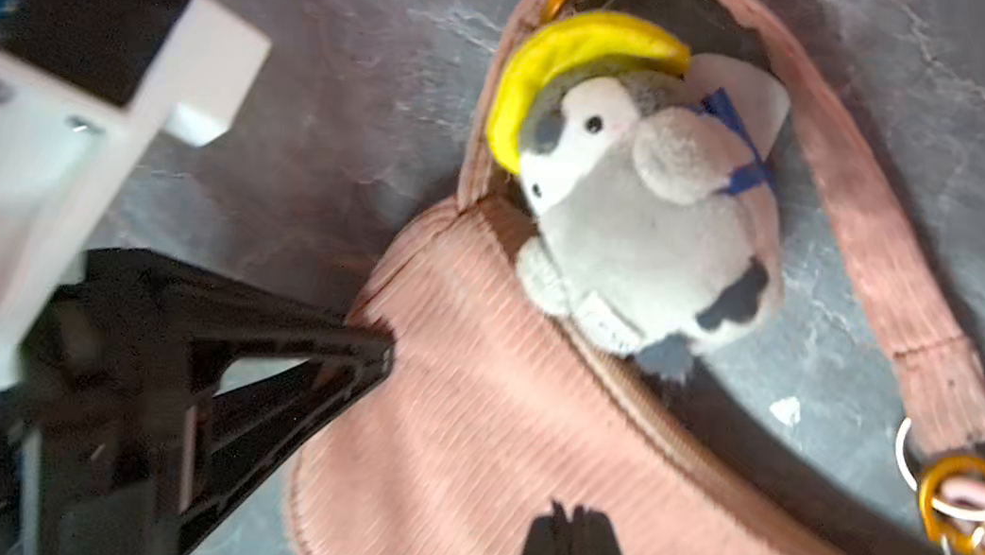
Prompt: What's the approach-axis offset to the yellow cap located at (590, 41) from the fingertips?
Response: approximately 9.4 centimeters

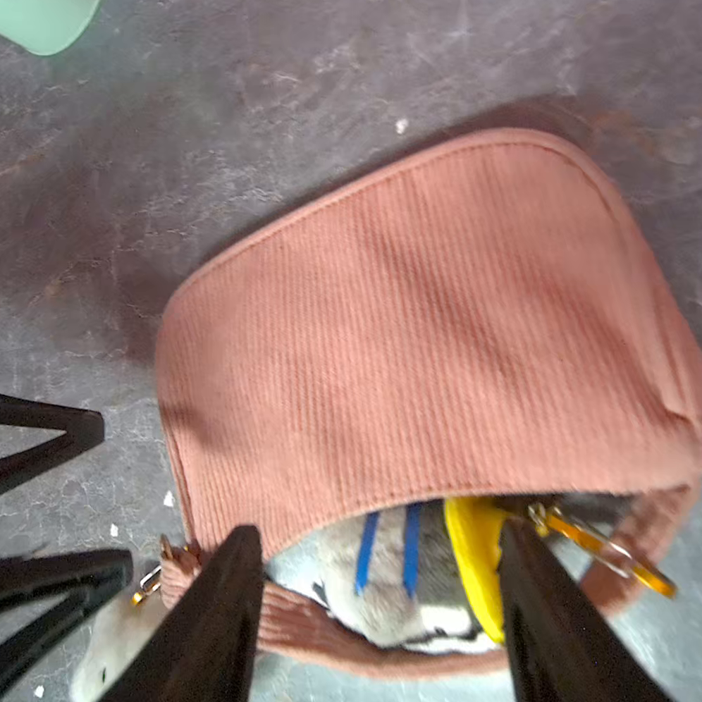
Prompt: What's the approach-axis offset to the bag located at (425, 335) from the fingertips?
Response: approximately 10.7 centimeters

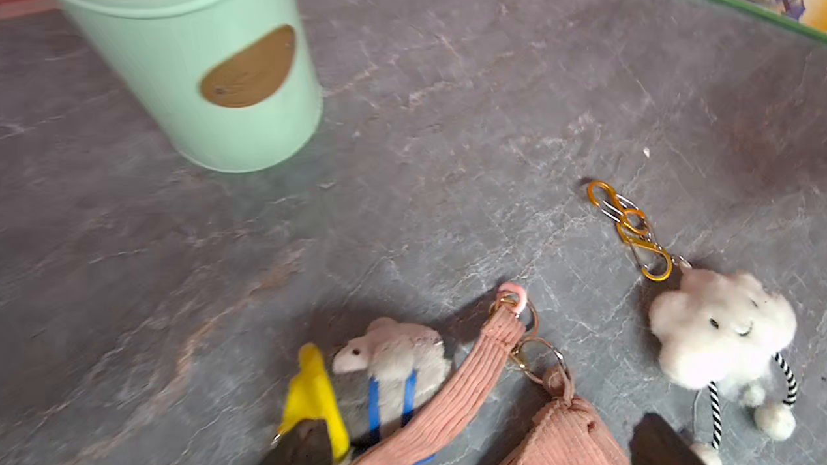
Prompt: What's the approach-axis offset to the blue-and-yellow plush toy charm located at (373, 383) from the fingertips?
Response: approximately 9.0 centimeters

